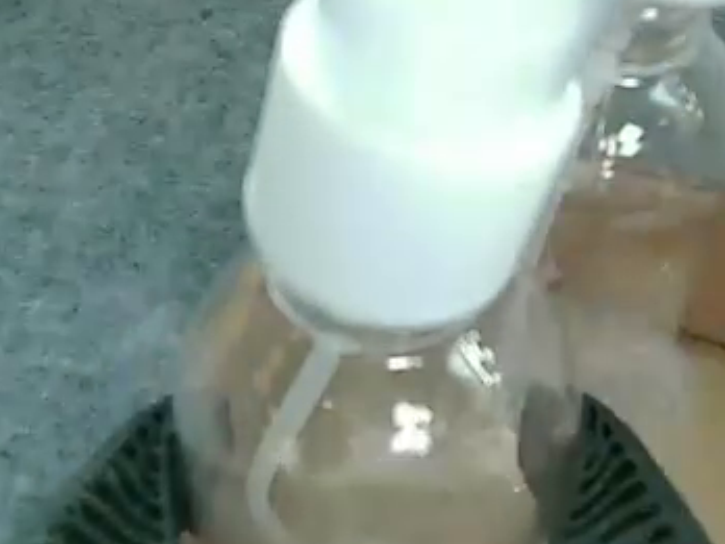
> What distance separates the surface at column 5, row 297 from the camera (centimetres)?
The camera is 20.9 centimetres from the surface at column 5, row 297.
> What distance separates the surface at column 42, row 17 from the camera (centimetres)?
The camera is 26.7 centimetres from the surface at column 42, row 17.
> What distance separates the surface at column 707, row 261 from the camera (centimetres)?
The camera is 18.1 centimetres from the surface at column 707, row 261.
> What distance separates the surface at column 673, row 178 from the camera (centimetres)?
The camera is 11.8 centimetres from the surface at column 673, row 178.
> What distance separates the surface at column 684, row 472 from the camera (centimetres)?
The camera is 18.0 centimetres from the surface at column 684, row 472.
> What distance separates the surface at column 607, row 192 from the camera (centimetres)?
The camera is 11.9 centimetres from the surface at column 607, row 192.
